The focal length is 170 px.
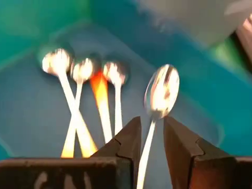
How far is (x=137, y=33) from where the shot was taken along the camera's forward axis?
0.695ft

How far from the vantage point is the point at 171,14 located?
0.635 ft

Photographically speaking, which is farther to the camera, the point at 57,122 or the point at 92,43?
the point at 92,43

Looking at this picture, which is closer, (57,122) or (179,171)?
(179,171)

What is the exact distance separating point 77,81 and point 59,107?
3.7 centimetres

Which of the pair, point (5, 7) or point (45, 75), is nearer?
point (5, 7)

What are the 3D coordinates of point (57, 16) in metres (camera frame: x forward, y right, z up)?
(0.210, -0.084, 0.096)

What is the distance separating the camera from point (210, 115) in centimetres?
20.4

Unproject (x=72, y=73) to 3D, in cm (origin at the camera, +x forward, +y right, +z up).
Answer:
(20.4, -6.4, 2.5)

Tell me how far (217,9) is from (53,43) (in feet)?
0.68

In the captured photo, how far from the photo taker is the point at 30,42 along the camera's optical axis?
8.08 inches

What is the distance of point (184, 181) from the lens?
0.07 m

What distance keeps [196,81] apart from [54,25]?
187 mm

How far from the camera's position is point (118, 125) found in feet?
0.62

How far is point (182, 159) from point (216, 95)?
13.8cm

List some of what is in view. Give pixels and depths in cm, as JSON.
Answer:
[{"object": "spoon", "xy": [159, 100], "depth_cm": 18.5}]

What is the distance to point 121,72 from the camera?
21.0 cm

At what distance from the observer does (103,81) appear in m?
0.21
